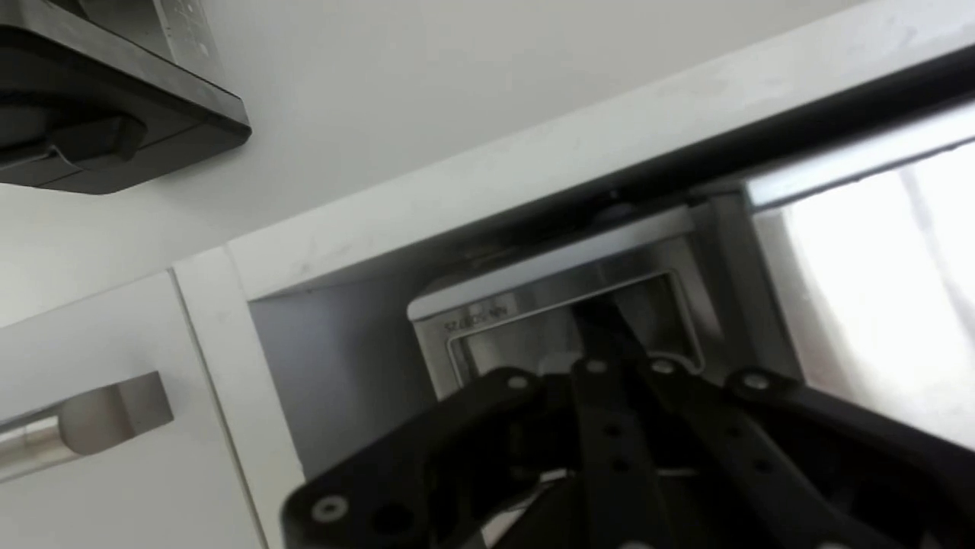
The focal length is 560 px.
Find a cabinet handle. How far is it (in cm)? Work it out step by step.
Pixel: (72, 429)
Opposite edges: (69, 398), (88, 454)
Size in pixels = sqrt((88 - 69)^2 + (454 - 398)^2) = 59 px
True size ≈ 1.5 cm
Depth = focal length * true size / size in pixels = 560 * 1.5 / 59 = 14.2 cm
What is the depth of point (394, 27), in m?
0.522
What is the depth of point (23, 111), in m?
0.349
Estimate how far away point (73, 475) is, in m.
0.174
